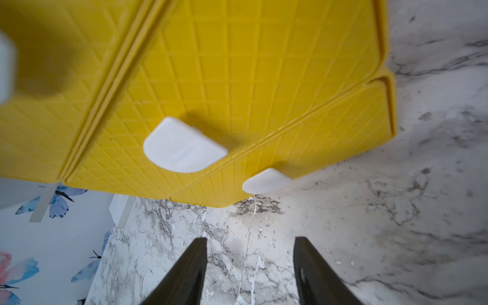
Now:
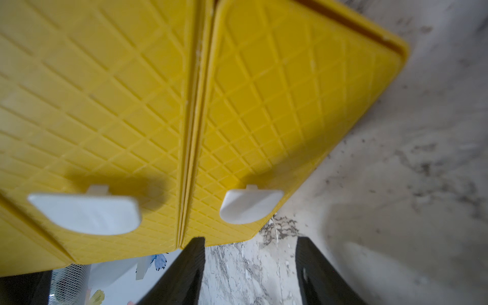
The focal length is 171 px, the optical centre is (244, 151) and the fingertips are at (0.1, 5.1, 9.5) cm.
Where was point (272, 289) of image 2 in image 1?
[236, 247]
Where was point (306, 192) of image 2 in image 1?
[296, 186]
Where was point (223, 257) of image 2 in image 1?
[168, 218]
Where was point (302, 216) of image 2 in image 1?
[286, 200]
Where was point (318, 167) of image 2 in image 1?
[311, 173]
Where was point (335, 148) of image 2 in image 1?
[330, 165]
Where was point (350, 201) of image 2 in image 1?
[330, 199]
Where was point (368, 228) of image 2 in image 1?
[336, 216]
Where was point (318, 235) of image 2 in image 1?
[298, 215]
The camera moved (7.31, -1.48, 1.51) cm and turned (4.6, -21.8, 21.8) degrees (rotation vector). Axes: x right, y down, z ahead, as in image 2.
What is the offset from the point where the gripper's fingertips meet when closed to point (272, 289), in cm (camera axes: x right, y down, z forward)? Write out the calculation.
Same point in image 1: (236, 247)
Lens distortion: small
With the camera's turn undone = (236, 247) rotated by (-4.6, 21.8, -21.8) degrees = (350, 259)
Shift in x = 350 - 272 = 78 px
Pixels from centre = 350 - 244 = 106 px
Depth = (focal length × move right - pixels from centre × move ahead) / shift = (171 × 7.31 - 106 × 1.51) / 78 = (1250.01 - 160.06) / 78 = 1089.95 / 78 = 14.0 cm
Right of the camera ≈ 2.2 cm
Down from the camera ≈ 10.5 cm
From the fingertips = (right, down, depth) - fingertips = (2.2, 10.5, 14.0) - (0.1, 5.1, 9.5) = (2.1, 5.4, 4.5) cm
Would closing now pinch that exact spot? no
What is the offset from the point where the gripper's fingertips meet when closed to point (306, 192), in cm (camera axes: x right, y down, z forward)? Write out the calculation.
Same point in image 1: (296, 186)
Lens distortion: small
With the camera's turn undone = (296, 186) rotated by (-4.6, 21.8, -21.8) degrees = (397, 168)
Shift in x = 397 - 306 = 91 px
Pixels from centre = 397 - 244 = 153 px
Depth = (focal length × move right - pixels from centre × move ahead) / shift = (171 × 7.31 - 153 × 1.51) / 91 = (1250.01 - 231.03) / 91 = 1018.98 / 91 = 11.2 cm
Right of the camera ≈ 4.0 cm
Down from the camera ≈ 2.5 cm
From the fingertips = (right, down, depth) - fingertips = (4.0, 2.5, 11.2) - (0.1, 5.1, 9.5) = (3.9, -2.6, 1.7) cm
Would closing now pinch that exact spot? no
